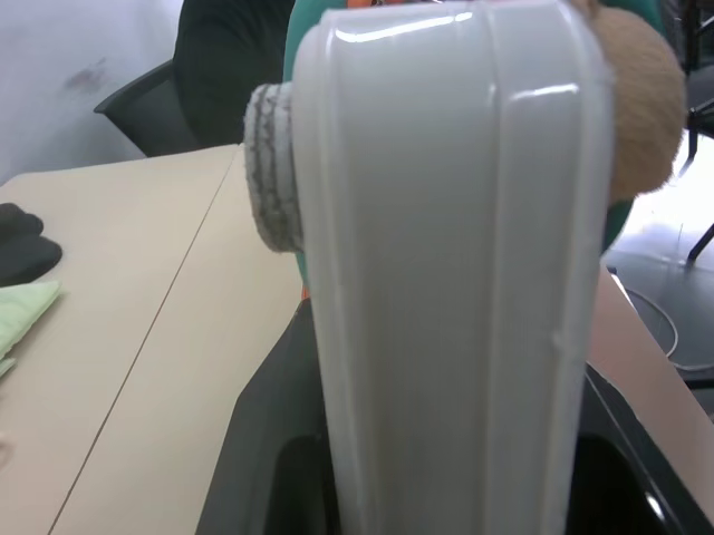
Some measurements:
From the viewpoint of this photo, the spot at (x=142, y=366) is 36 cm away.
In the depth comparison of the spot at (x=2, y=440) and the spot at (x=337, y=180), the closer one is the spot at (x=337, y=180).
Measured from the camera, the farther of the spot at (x=39, y=264) and the spot at (x=510, y=172) is the spot at (x=39, y=264).
Looking through the camera, the spot at (x=312, y=412) is about 6 cm away.
The spot at (x=523, y=313) sits 6 cm from the camera.
The vector from the spot at (x=337, y=180) to the spot at (x=523, y=313) has a length of 3 cm.
